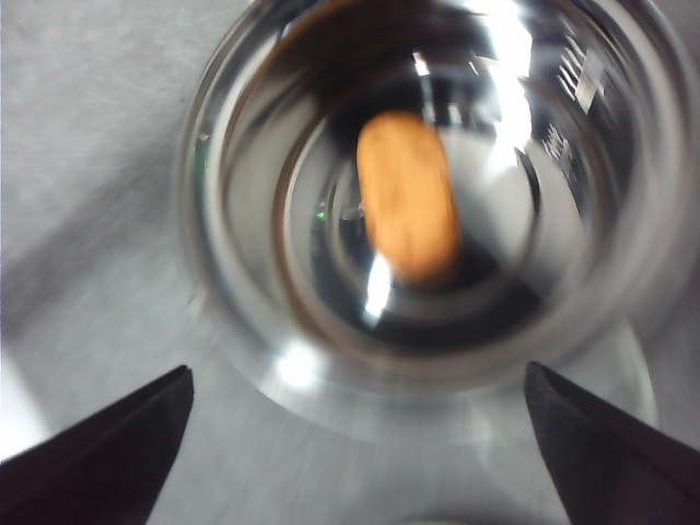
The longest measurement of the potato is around 101 mm.
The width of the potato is 48 mm.
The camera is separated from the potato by 256 mm.
